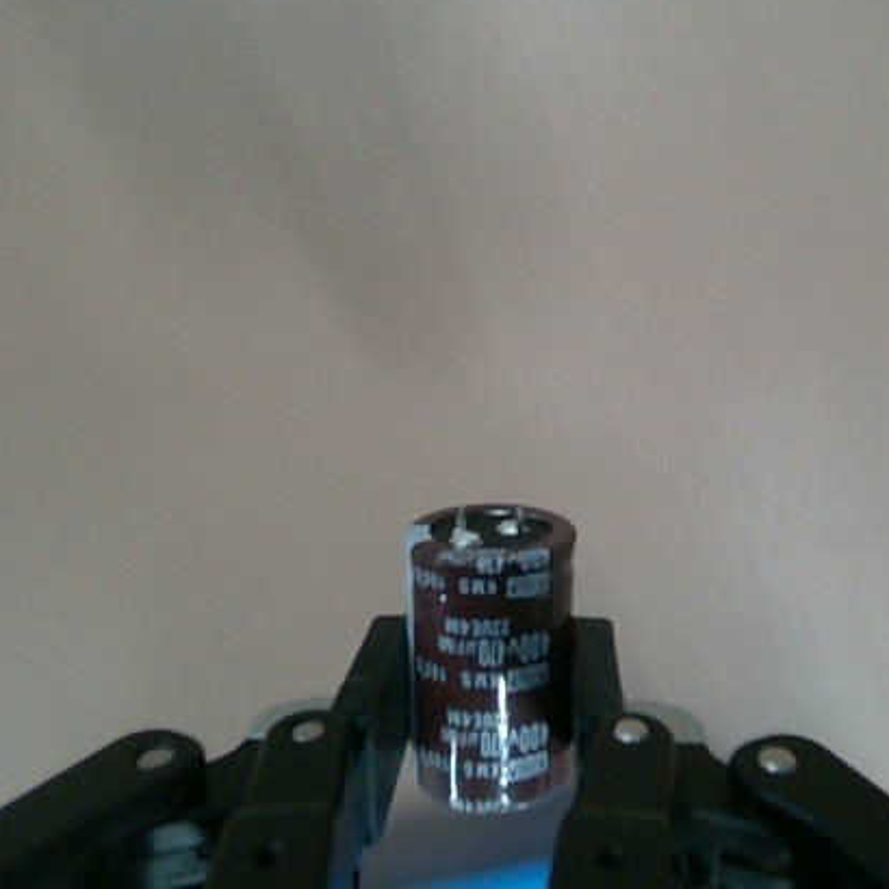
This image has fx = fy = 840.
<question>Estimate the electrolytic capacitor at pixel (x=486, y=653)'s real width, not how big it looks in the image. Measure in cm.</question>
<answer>It's about 2.6 cm across.</answer>
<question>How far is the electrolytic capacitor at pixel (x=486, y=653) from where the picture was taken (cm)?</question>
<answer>It's 13.2 cm away.</answer>
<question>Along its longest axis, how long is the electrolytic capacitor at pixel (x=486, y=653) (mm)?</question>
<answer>Maybe 51 mm.</answer>
